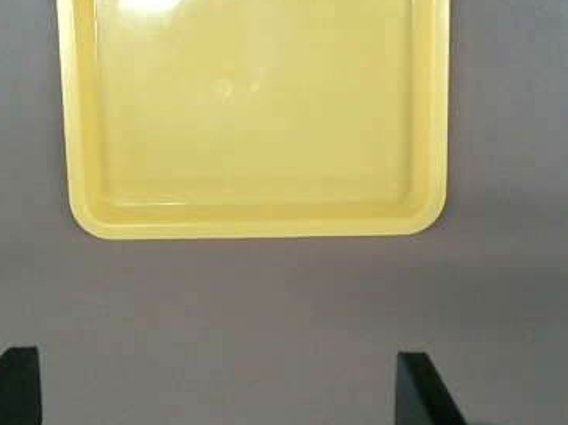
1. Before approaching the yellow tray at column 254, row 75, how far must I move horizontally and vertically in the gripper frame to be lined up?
0.6 cm right / 7.7 cm up.
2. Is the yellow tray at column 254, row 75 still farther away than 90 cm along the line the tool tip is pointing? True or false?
False.
